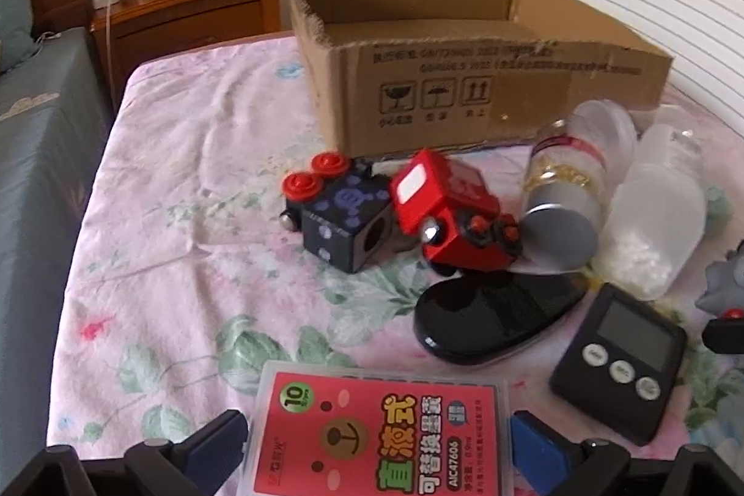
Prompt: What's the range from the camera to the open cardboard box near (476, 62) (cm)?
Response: 22.2 cm

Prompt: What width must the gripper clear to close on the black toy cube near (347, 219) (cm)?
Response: 5.2 cm

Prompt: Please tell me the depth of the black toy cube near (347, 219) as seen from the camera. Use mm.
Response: 193 mm

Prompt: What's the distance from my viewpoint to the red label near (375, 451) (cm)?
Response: 13.5 cm

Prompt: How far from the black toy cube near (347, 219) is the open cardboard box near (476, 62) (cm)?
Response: 12.2 cm

